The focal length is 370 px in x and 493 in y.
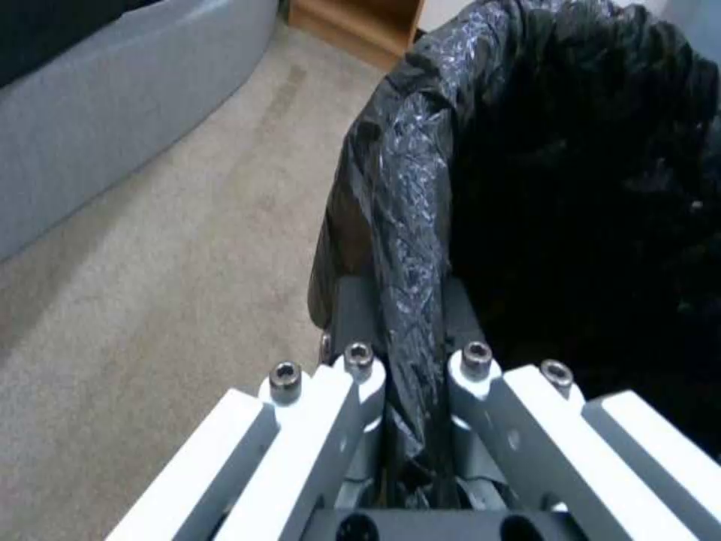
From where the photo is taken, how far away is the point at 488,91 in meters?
0.140

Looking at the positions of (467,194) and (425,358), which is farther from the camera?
(467,194)

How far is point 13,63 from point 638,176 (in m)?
0.567

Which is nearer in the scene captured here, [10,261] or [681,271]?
[681,271]

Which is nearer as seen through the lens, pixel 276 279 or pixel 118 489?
pixel 118 489

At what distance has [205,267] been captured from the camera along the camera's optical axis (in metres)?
0.583

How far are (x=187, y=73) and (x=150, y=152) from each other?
12.9 centimetres

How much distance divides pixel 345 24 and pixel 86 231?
0.912 m

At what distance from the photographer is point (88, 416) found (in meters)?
0.420

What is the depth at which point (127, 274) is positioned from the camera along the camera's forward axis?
53.0 cm

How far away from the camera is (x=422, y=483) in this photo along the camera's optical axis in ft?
0.259

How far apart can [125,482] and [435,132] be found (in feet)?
1.488

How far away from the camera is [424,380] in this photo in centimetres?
8.4

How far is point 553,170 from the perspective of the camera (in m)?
0.183

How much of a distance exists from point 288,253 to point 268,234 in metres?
0.047

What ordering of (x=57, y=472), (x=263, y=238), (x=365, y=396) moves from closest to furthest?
(x=365, y=396) → (x=57, y=472) → (x=263, y=238)

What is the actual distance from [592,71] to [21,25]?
0.524 m

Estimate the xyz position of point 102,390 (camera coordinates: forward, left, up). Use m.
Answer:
(0.439, 0.315, -0.110)

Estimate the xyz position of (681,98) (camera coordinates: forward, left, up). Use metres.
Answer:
(0.163, -0.142, 0.057)

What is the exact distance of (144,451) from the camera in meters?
0.421

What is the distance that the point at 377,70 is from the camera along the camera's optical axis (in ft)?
3.964

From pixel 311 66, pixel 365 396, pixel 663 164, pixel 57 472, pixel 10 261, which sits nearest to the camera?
pixel 365 396

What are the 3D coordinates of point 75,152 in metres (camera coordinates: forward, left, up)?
(0.509, 0.403, 0.122)
